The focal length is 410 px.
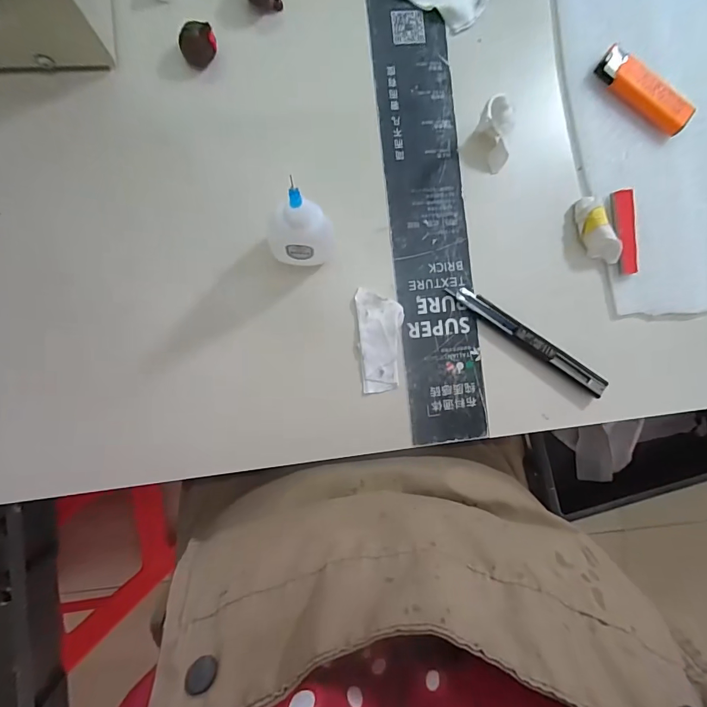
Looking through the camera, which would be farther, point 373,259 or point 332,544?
point 373,259

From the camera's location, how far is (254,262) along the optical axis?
1.012 ft

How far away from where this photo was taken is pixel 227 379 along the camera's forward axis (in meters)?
0.32

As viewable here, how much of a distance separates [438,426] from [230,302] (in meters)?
0.18

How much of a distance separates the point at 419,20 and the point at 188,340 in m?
0.30

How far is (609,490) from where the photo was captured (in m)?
1.34

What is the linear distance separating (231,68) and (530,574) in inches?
14.77

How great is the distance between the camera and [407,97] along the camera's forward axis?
0.31 m

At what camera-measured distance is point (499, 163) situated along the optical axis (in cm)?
31.3

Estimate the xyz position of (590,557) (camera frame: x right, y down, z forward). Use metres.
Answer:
(0.123, 0.106, 0.212)

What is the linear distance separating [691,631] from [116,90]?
231.1 centimetres

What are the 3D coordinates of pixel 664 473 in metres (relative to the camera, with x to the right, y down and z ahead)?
(0.937, 0.359, 1.228)

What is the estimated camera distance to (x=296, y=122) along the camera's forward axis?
0.31 meters

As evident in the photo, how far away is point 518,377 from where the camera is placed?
316 millimetres

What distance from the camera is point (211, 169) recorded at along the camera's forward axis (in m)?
0.30

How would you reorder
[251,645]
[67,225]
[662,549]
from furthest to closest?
[662,549] → [67,225] → [251,645]

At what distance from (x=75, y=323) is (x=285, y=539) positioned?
0.21m

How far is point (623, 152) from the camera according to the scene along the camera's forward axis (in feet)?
1.06

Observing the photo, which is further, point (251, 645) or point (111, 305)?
point (111, 305)

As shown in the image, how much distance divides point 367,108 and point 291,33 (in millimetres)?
79

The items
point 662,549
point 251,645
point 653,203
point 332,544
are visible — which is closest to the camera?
point 251,645

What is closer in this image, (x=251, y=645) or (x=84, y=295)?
(x=251, y=645)

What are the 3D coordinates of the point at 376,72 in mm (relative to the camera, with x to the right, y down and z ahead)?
(18, -213, 311)
